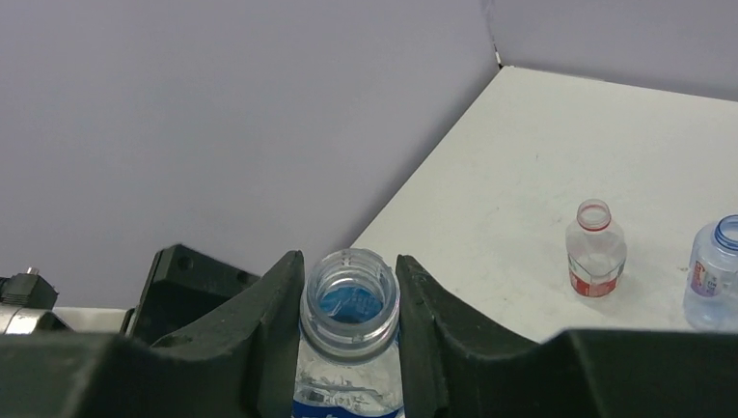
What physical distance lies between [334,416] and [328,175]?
1.870 ft

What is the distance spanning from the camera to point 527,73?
84.0 cm

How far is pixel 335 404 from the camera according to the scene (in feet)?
0.482

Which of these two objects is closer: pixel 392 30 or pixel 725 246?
pixel 725 246

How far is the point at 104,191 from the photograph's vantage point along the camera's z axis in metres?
0.489

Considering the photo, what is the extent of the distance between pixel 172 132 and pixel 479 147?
1.728ft

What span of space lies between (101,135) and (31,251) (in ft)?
0.507

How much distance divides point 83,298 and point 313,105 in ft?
1.332

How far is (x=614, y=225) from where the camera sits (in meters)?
0.444

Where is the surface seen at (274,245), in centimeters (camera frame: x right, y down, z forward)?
(-15.5, 6.0, 68.2)

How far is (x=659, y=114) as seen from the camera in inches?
25.80

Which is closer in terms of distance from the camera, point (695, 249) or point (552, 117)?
point (695, 249)

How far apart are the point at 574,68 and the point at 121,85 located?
739 millimetres

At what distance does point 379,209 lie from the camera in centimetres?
81.2

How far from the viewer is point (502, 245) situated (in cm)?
64.6

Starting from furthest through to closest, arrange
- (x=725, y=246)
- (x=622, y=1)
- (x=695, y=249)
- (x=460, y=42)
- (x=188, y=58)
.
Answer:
(x=460, y=42) → (x=622, y=1) → (x=188, y=58) → (x=695, y=249) → (x=725, y=246)

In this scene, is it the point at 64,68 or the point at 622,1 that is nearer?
the point at 64,68

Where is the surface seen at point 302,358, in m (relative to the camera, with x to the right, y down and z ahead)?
(-0.022, 0.048, 0.134)

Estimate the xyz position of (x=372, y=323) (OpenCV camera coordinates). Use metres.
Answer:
(0.001, 0.036, 0.130)

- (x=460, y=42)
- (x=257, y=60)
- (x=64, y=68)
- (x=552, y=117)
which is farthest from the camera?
(x=460, y=42)

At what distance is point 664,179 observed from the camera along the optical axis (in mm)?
593

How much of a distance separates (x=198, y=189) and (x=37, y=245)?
0.191m

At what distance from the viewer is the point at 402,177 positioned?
2.705 ft
